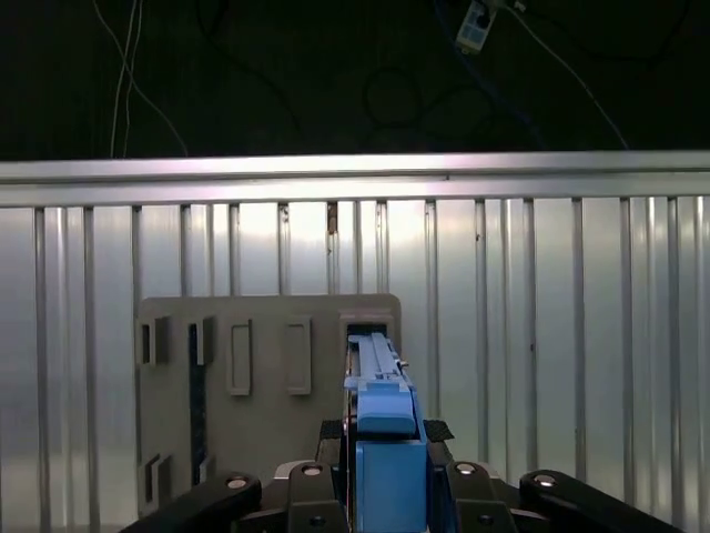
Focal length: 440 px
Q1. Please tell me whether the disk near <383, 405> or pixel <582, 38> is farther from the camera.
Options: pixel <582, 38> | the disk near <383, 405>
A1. pixel <582, 38>

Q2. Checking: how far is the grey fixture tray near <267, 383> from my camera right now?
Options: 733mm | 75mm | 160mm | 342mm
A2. 342mm

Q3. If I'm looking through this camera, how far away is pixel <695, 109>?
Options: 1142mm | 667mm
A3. 1142mm

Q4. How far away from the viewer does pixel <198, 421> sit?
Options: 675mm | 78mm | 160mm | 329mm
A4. 329mm

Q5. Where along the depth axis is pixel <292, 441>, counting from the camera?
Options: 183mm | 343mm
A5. 343mm

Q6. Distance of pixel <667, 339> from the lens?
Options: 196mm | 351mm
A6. 351mm

